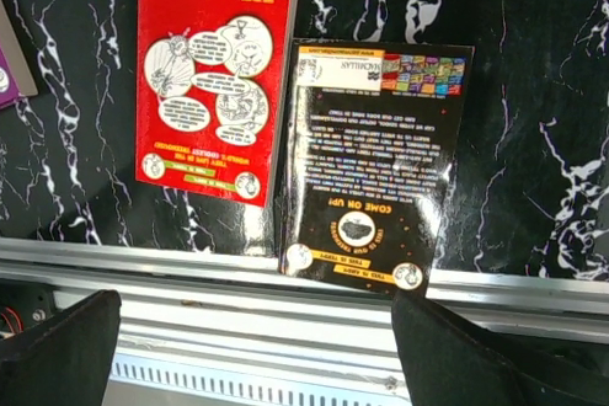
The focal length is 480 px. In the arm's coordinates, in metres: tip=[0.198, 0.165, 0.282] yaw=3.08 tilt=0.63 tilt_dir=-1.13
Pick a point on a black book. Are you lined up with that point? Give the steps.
Black book: pixel (375, 108)
Going straight down, the gripper lands at: (365, 166)
Gap right in the picture ≈ 0.006 m
Gap up in the picture ≈ 0.043 m
Picture right, in the arm's axes = (cos(yaw), sin(yaw)) = (cos(3.08), sin(3.08)) = (-0.998, 0.062)
Picture up, in the arm's axes = (-sin(yaw), cos(yaw)) = (-0.062, -0.998)
Move = gap right × picture right + gap up × picture up = 0.006 × (-0.998, 0.062) + 0.043 × (-0.062, -0.998) = (-0.009, -0.043) m
New position = tip + move = (0.198, 0.165) + (-0.009, -0.043) = (0.189, 0.122) m
Distance to move = √((-0.009)² + (-0.043)²) = 0.044 m
Lined up (within 0.02 m)? 0.044 ≥ 0.02, so no
